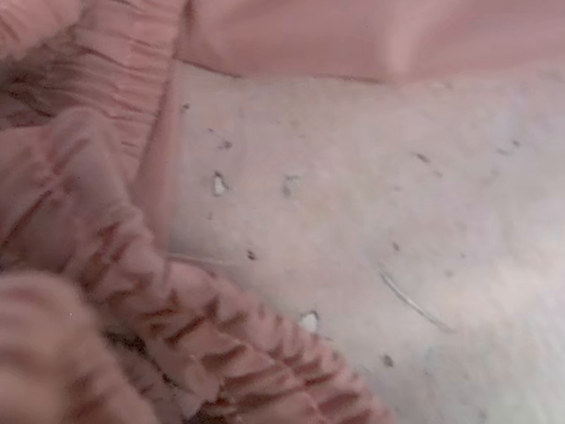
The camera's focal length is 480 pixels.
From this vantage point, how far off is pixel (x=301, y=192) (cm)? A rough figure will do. 11
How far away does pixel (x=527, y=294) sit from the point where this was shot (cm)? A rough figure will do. 11
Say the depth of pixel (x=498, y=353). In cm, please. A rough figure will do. 11
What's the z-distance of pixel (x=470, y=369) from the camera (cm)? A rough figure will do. 11
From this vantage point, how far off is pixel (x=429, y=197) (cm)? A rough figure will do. 11
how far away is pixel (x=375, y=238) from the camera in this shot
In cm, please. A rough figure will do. 11
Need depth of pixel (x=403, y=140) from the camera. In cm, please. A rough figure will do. 11
